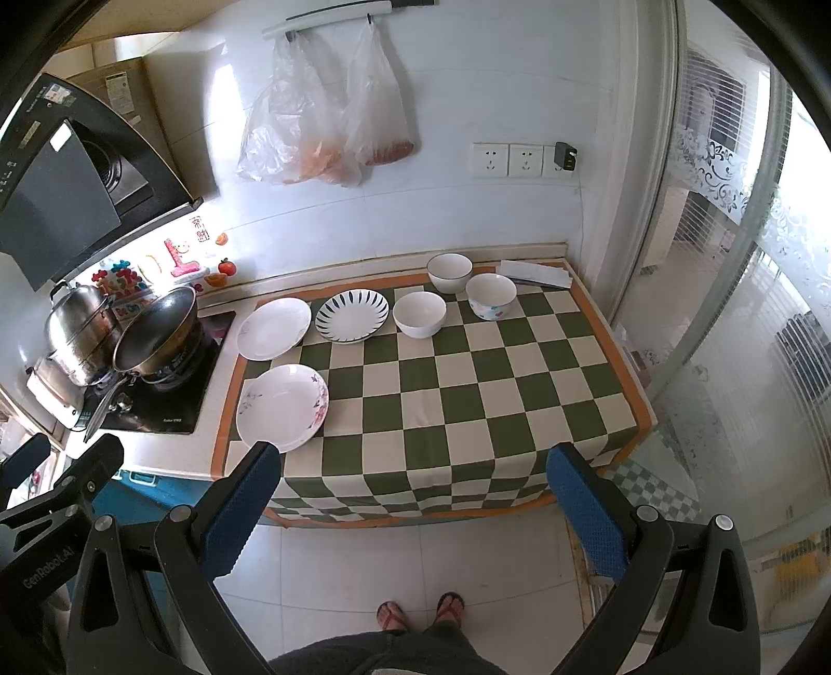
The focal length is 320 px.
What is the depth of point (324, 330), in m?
0.739
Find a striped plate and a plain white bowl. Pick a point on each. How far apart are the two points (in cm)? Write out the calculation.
Striped plate: at (352, 315), depth ≈ 76.6 cm
Plain white bowl: at (419, 314), depth ≈ 72.5 cm
Gap across the image ≈ 16.4 cm
Depth gap = 76.6 − 72.5 = 4.1 cm
Straight-line distance = √(gap across the image² + depth gap²) = √(16.4² + 4.1²) = 16.9 cm
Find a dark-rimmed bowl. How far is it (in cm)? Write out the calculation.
Pixel: (450, 273)
Edge pixels: (428, 273), (471, 273)
Size in pixels = 471 − 428 = 43 px
Actual size ≈ 10.8 cm
Depth = focal length × actual size / size in pixels = 320 × 10.8 / 43 = 80.4 cm
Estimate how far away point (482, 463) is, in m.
0.508
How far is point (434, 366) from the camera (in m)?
0.647
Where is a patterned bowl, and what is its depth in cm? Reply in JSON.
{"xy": [491, 302], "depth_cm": 72.6}
